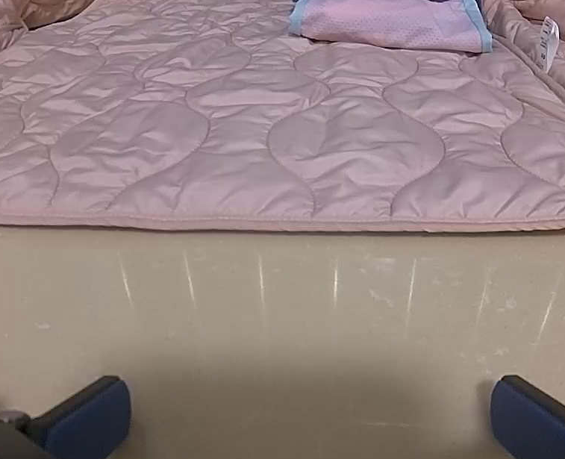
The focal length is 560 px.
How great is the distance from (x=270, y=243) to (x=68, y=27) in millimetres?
427

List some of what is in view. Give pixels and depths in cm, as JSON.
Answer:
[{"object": "white care label", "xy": [547, 45], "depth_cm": 34.6}]

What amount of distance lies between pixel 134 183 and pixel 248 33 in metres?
0.242

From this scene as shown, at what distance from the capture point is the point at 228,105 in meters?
0.316

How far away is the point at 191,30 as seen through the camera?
18.02 inches

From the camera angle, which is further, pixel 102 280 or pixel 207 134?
pixel 207 134

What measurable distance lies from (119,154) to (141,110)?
5.6 cm

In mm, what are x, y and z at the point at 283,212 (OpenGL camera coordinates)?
(1, 7, -226)

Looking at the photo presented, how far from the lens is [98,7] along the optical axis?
57.5 cm

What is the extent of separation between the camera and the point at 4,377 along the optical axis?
0.544 feet

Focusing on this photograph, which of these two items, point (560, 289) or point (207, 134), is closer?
point (560, 289)

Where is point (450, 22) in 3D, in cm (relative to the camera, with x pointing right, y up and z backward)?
(12.9, 16.3, -39.9)

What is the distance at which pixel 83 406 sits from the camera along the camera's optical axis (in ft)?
0.346

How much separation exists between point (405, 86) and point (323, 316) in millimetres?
203

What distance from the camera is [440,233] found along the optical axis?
22.0 centimetres

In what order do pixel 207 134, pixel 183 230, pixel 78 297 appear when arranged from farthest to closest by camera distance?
pixel 207 134 → pixel 183 230 → pixel 78 297

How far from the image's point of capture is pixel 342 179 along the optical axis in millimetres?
242

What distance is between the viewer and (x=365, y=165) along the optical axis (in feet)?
0.818
